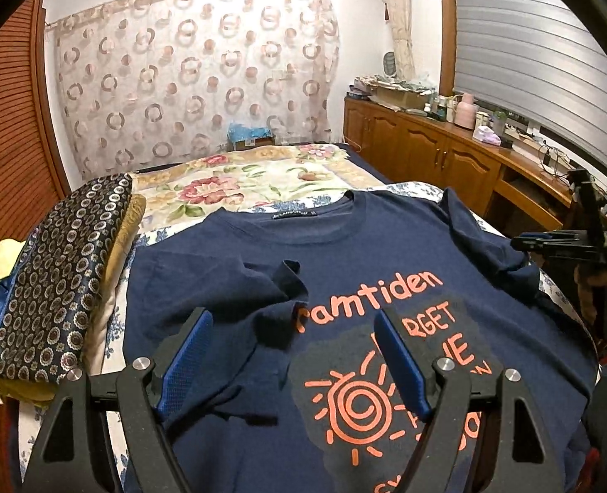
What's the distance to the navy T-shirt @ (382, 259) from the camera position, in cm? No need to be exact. 28 cm.
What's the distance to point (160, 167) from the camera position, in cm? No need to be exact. 117 cm.
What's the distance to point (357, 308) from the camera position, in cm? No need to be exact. 22 cm.
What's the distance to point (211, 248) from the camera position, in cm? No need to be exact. 28 cm.
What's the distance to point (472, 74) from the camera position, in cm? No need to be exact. 119 cm.
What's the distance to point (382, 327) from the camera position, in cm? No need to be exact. 10 cm.
